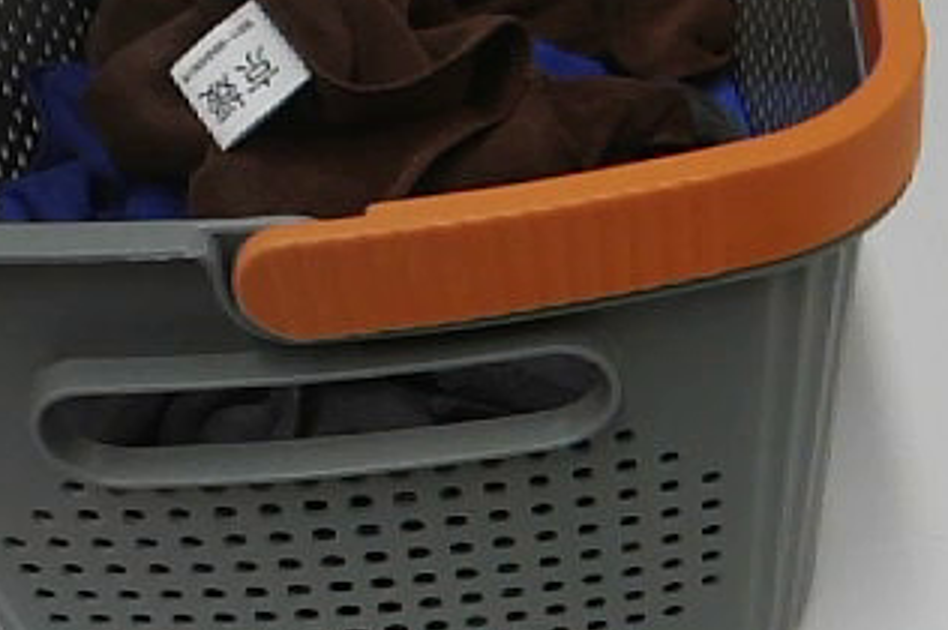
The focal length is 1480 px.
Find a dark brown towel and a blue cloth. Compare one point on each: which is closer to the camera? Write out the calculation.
Dark brown towel: at (418, 37), depth ~ 43.3 cm
Blue cloth: at (73, 145), depth ~ 48.2 cm
Depths: 43.3 < 48.2
Closer: dark brown towel
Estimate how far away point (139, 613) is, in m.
0.368
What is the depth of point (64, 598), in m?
0.363
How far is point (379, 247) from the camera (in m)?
0.273
